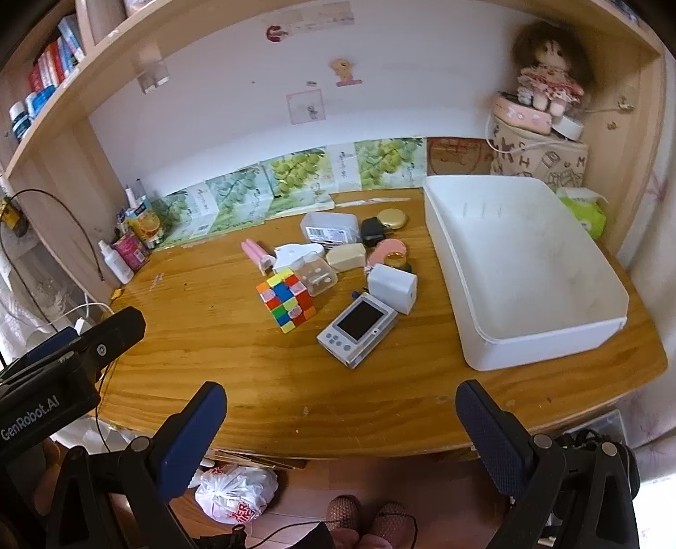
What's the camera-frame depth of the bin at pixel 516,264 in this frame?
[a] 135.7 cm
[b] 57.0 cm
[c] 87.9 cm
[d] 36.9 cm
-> d
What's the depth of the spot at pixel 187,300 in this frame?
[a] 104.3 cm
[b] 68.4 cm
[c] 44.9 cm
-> c
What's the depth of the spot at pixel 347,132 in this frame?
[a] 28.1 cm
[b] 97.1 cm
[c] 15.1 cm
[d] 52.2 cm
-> d
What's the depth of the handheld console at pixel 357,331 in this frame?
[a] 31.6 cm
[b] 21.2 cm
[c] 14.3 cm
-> a
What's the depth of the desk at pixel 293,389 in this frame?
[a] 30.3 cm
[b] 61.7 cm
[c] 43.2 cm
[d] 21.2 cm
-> a
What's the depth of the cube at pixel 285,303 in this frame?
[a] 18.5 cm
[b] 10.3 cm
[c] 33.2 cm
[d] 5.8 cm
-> c
